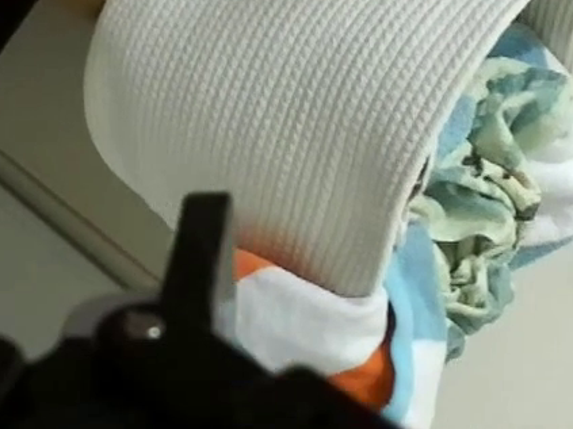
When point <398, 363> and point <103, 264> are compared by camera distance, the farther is point <103, 264>.
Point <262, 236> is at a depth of 736 mm.
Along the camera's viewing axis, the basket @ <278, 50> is 706 mm out.
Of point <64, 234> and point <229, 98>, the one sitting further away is point <64, 234>.
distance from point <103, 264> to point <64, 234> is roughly 67 mm
